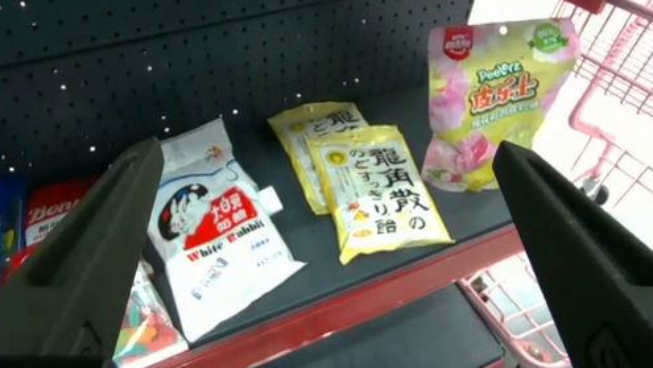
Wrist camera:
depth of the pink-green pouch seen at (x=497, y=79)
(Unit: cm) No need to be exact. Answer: 48 centimetres from the camera.
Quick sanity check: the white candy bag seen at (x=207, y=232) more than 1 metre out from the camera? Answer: No.
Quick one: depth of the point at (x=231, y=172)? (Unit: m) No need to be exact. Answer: About 0.50 metres.
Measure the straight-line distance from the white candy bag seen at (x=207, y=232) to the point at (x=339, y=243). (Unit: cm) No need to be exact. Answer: It comes to 15 centimetres.
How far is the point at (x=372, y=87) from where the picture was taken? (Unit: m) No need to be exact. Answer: That's 0.68 metres.
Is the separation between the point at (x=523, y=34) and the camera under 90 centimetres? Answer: Yes.
